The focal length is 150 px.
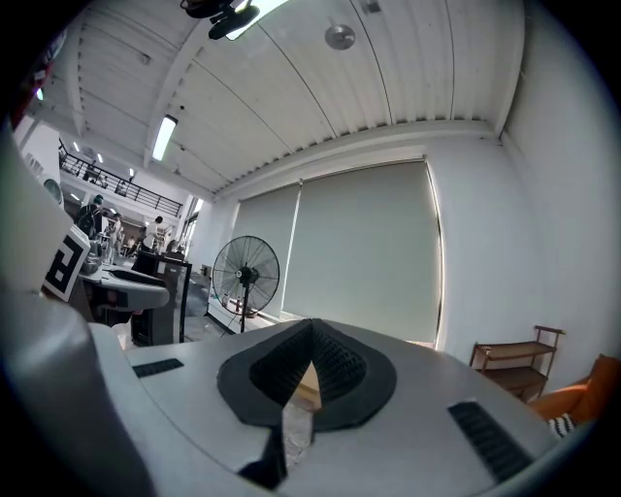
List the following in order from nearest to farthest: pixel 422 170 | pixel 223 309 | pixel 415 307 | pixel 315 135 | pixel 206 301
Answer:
pixel 415 307 → pixel 422 170 → pixel 315 135 → pixel 223 309 → pixel 206 301

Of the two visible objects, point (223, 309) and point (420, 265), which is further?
point (223, 309)

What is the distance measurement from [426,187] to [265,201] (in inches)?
97.48

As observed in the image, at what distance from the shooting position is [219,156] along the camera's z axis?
215.5cm

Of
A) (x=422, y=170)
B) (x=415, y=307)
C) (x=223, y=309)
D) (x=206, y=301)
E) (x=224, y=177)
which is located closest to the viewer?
(x=415, y=307)

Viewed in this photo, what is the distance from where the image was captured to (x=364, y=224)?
1559mm

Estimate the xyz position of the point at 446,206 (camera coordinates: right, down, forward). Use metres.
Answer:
(1.221, -0.353, 1.032)

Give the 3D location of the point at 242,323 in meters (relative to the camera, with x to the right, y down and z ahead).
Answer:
(-0.727, 0.815, 1.330)

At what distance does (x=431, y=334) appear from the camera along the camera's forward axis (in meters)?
0.970

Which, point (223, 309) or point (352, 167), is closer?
point (352, 167)

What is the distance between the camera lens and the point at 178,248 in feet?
13.354

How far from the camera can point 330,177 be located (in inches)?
77.76

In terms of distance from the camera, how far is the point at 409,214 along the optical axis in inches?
52.51

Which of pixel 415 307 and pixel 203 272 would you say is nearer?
pixel 415 307

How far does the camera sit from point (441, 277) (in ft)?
3.477

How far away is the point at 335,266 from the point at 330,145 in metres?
1.577

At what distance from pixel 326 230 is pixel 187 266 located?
5.335ft

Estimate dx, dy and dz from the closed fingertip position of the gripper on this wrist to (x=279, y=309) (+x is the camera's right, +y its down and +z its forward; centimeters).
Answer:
(-42.1, 79.6, 172.1)

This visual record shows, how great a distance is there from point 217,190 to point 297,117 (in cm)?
299.6

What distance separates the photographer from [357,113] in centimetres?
130.2

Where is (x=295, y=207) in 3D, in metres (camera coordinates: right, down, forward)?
(-0.253, -0.569, 2.154)

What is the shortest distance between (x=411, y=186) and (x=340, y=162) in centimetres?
93.6

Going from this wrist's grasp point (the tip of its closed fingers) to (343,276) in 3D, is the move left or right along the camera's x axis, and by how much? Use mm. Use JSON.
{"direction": "right", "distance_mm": 336}

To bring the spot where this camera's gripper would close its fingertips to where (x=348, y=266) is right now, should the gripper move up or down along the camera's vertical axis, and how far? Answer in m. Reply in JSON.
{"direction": "down", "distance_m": 0.175}

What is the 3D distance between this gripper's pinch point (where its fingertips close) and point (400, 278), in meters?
1.437

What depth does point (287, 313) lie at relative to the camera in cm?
175.2

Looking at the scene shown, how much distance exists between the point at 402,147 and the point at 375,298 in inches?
65.78
